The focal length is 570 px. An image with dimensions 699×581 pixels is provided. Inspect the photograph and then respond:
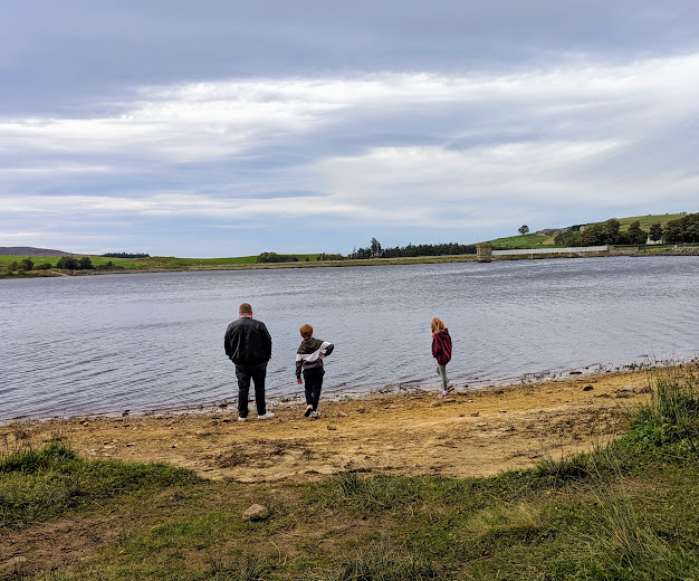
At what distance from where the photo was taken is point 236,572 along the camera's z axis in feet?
15.7

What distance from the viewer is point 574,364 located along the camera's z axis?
20.2m

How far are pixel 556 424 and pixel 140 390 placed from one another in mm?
13621

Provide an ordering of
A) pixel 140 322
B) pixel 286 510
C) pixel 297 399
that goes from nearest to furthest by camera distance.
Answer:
pixel 286 510
pixel 297 399
pixel 140 322

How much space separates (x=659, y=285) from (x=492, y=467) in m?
56.3

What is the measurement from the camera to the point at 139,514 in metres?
6.46

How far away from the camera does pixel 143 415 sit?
15502 millimetres

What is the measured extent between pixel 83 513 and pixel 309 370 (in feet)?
21.5

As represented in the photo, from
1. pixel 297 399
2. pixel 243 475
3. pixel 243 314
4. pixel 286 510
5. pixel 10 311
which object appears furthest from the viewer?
pixel 10 311

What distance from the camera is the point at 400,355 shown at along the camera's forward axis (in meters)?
22.9

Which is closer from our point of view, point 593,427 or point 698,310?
point 593,427

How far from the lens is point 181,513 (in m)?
6.42

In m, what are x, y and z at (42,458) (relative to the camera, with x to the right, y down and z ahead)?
(-4.27, 2.34, 7.98)

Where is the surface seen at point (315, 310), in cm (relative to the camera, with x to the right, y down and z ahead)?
(-277, 161, 4661)

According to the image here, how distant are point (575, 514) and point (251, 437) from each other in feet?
22.7

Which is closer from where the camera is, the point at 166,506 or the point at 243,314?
the point at 166,506

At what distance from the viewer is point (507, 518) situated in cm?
531

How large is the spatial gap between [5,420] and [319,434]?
9668mm

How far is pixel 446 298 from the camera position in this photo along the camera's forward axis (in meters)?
52.4

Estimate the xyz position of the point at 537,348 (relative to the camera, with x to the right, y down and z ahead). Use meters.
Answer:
(7.82, 2.40, 23.90)

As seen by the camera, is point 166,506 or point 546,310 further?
point 546,310

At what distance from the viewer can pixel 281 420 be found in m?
13.1

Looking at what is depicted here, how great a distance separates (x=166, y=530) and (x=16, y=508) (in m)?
2.02
